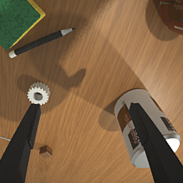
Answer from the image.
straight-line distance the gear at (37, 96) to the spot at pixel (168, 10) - 9 inches
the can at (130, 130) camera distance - 7 inches
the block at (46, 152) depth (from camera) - 11 inches
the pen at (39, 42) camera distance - 7 inches
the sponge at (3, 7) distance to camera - 5 inches
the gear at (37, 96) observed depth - 9 inches
